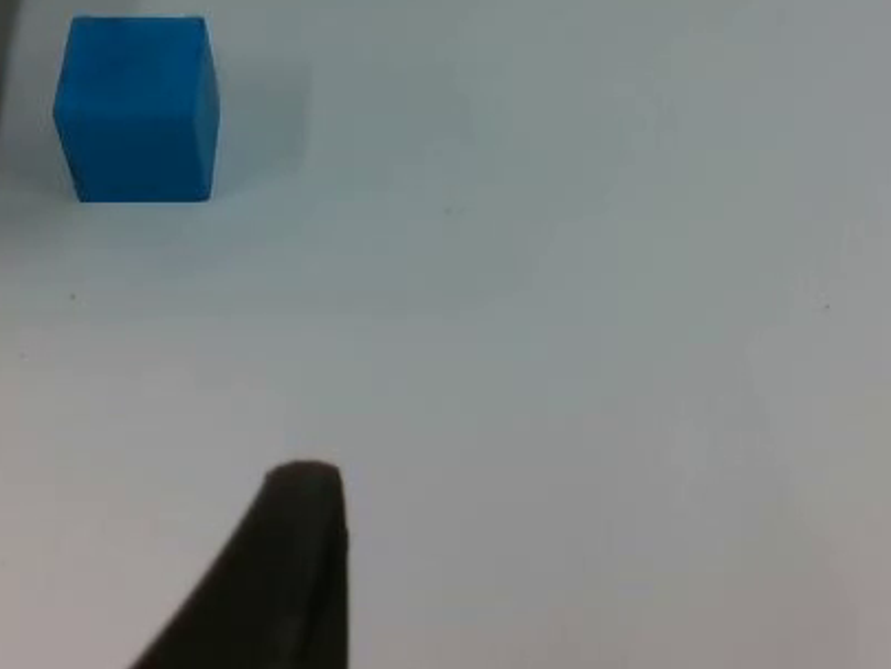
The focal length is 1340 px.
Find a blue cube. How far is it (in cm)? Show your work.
Location: (139, 111)
Endpoints: (136, 16), (136, 201)
Apparent size = 201 - 16 = 185 px
Real size ≈ 6.8 cm
Depth = focal length · real size / apparent size = 1340 · 6.8 / 185 = 49.3 cm
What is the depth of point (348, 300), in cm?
47.2
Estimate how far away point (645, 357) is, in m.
0.456
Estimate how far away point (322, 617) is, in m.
0.086
